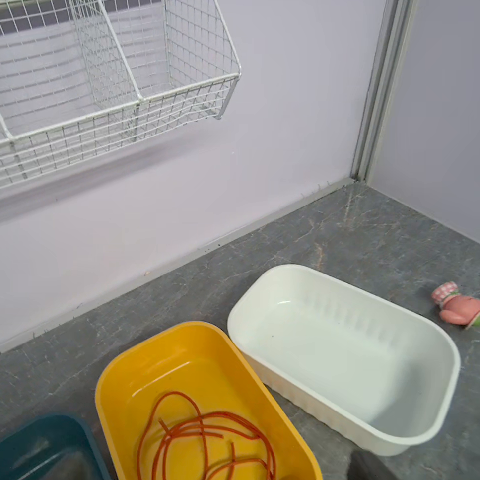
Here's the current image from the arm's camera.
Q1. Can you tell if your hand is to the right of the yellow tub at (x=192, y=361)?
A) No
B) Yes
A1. B

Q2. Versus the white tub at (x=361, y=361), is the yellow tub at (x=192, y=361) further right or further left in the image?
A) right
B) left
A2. B

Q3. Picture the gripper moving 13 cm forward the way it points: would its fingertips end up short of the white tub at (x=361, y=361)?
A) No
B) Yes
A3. B

